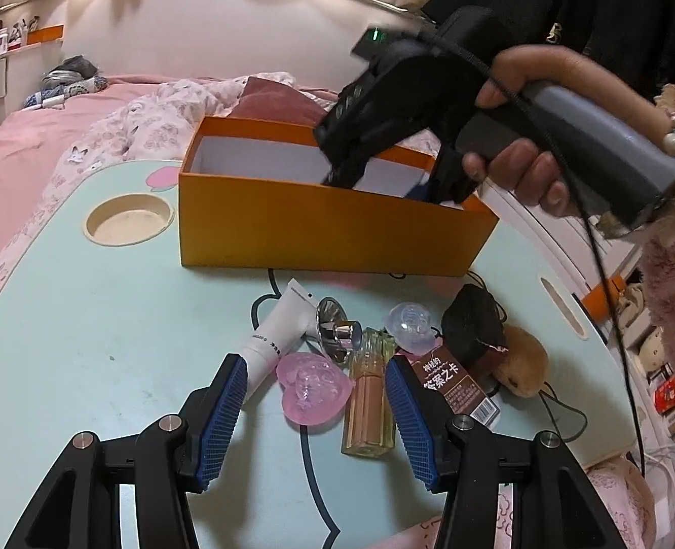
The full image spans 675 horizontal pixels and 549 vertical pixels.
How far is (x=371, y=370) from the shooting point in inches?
5.91

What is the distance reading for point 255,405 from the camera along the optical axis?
0.13 metres

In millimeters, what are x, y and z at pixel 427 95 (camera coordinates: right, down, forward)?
(49, -93, 139)

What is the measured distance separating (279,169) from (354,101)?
143 millimetres

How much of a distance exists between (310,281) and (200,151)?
0.14m

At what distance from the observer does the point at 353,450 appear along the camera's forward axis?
0.12m

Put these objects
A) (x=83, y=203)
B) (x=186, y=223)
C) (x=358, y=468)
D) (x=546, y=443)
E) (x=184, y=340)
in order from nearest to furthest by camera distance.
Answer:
(x=546, y=443) < (x=358, y=468) < (x=184, y=340) < (x=186, y=223) < (x=83, y=203)

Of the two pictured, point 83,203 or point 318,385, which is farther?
point 83,203

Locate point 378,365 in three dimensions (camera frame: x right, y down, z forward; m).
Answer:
(0.021, 0.046, 0.153)

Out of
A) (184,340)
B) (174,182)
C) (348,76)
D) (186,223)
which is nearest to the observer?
(184,340)

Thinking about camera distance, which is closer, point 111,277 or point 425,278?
point 111,277

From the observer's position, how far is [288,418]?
13.4 centimetres

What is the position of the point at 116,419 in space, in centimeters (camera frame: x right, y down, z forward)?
(-9.7, 6.4, 10.2)

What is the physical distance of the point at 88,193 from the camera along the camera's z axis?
209 mm

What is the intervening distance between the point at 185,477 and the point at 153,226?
206mm

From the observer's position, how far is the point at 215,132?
9.07 inches

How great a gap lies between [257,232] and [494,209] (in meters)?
1.02

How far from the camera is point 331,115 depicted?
15.9cm

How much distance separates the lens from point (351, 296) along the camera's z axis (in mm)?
211

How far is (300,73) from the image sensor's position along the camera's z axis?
44.87 inches

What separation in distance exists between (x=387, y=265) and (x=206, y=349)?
14.4 cm

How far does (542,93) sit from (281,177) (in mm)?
231

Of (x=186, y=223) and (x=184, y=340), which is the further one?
(x=186, y=223)
